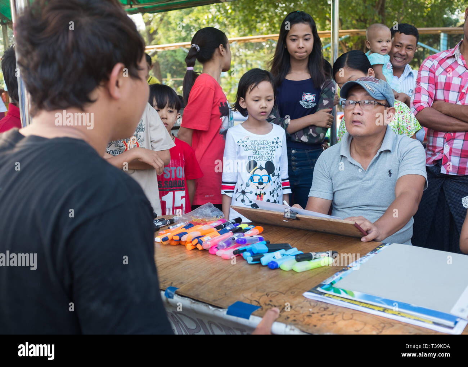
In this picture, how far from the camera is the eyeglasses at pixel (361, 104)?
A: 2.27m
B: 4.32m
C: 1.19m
A
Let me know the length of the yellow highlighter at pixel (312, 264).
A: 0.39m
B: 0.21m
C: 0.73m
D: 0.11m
D
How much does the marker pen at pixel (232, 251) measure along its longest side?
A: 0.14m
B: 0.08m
A
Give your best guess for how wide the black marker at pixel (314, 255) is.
0.02m
